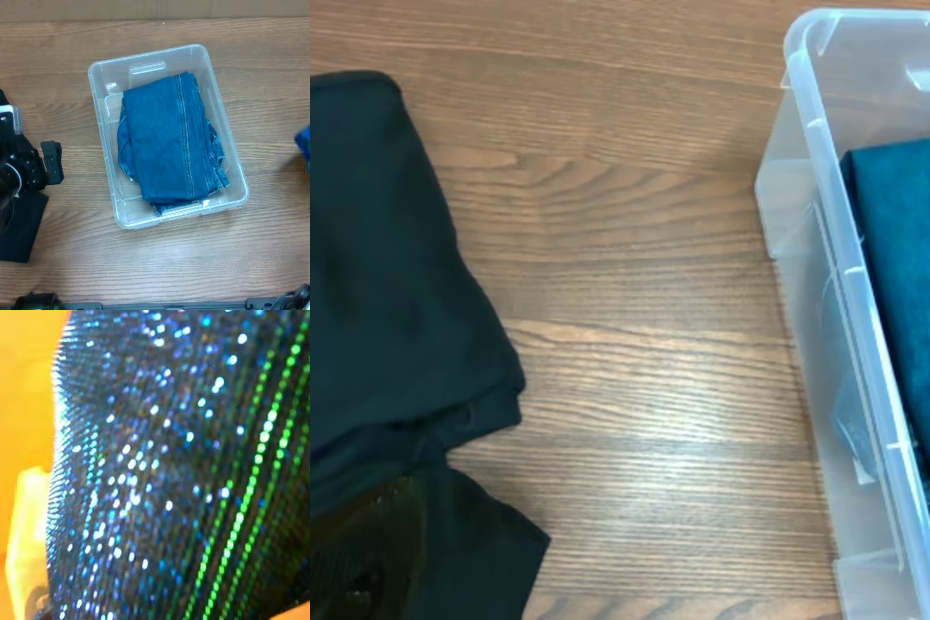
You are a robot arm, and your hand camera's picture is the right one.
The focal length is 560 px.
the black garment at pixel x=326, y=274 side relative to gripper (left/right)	Left
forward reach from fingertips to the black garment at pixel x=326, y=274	20.7 centimeters
